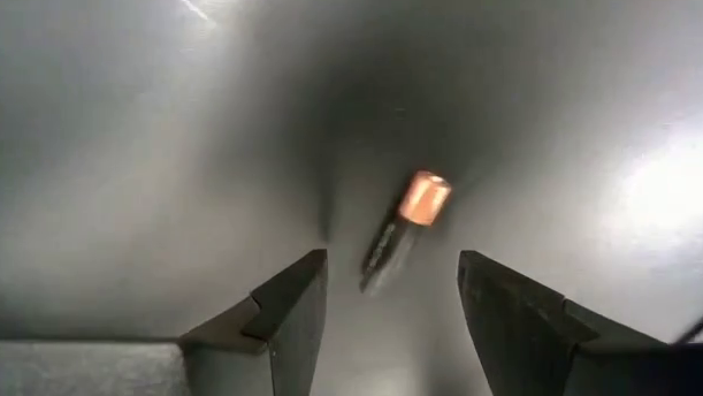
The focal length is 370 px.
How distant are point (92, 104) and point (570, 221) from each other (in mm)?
148

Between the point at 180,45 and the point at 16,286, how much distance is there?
0.351ft

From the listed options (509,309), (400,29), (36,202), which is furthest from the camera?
(36,202)

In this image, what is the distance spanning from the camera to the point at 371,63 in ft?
0.326

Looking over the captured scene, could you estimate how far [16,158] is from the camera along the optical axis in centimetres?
11.2

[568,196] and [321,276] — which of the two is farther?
[568,196]

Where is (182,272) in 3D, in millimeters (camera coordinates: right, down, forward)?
(-58, 26, 129)

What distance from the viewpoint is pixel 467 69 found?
0.326 feet

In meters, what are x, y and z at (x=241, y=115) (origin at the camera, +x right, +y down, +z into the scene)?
(-0.031, -0.023, 0.106)

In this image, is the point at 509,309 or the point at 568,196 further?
the point at 568,196

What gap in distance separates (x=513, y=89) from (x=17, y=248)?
0.164 metres

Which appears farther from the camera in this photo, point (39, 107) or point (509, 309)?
point (39, 107)

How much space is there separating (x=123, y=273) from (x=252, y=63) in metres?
0.086

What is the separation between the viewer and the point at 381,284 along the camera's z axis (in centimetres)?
13.0

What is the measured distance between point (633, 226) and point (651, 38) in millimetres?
58

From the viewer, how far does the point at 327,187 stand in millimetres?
114

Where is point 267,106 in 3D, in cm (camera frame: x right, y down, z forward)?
(-2.3, -2.5, 10.5)

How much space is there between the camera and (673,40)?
0.316 ft

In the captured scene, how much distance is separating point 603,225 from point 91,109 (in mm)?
160

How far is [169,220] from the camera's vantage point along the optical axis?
4.73 inches

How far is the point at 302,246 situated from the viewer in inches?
4.86

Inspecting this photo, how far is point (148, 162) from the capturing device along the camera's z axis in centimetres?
11.2

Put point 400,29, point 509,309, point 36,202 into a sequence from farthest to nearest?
1. point 36,202
2. point 400,29
3. point 509,309
